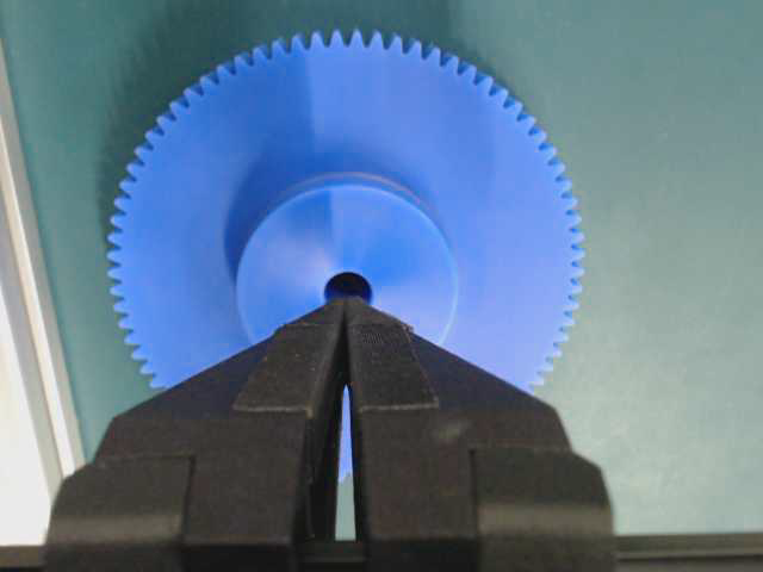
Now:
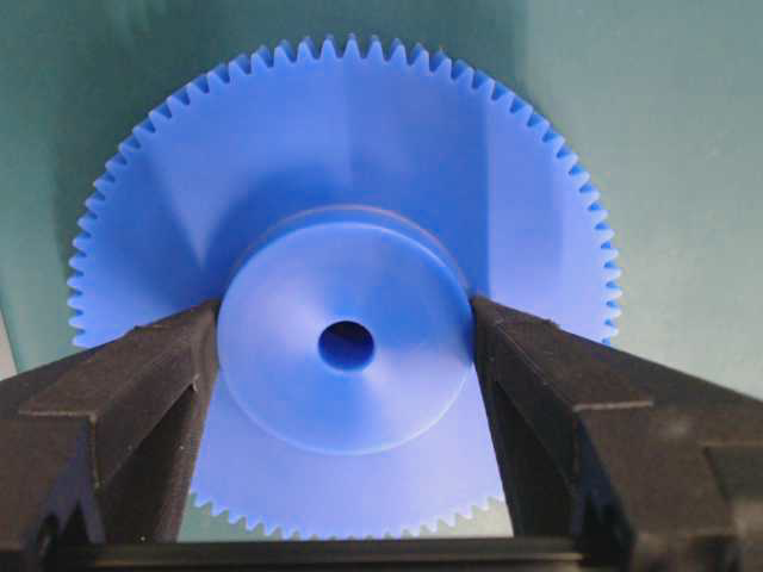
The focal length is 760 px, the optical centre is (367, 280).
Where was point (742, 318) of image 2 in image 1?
[689, 281]
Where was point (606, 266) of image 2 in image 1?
[570, 230]
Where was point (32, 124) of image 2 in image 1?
[82, 118]
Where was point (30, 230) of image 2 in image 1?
[76, 211]
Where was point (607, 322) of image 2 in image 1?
[571, 279]
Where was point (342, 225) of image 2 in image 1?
[346, 192]
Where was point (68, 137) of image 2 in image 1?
[112, 129]
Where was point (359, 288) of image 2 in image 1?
[360, 247]
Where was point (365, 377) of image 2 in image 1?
hidden
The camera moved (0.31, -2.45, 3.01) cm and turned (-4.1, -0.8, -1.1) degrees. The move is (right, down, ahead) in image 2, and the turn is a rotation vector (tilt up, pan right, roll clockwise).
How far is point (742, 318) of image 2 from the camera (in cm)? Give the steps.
Same point in image 1: (689, 281)
Lens distortion: small
With the camera's turn undone = (689, 281) rotated by (4.1, 0.8, 1.1) degrees = (703, 233)
Disparity in y = 233 − 318 = -85 px
Pixels from centre = 233 − 280 = -47 px
Depth = (focal length × move down − pixels from centre × move ahead) / disparity = (760 × (-2.45) − (-47) × 3.01) / (-85) = (-1862 − (-141.47)) / (-85) = -1720.53 / (-85) = 20.2 cm
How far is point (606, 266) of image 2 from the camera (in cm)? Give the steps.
Same point in image 1: (570, 230)
Lens distortion: small
With the camera's turn undone = (570, 230) rotated by (4.1, 0.8, 1.1) degrees = (584, 179)
Disparity in y = 179 − 266 = -87 px
Pixels from centre = 179 − 280 = -101 px
Depth = (focal length × move down − pixels from centre × move ahead) / disparity = (760 × (-2.45) − (-101) × 3.01) / (-87) = (-1862 − (-304.01)) / (-87) = -1557.99 / (-87) = 17.9 cm
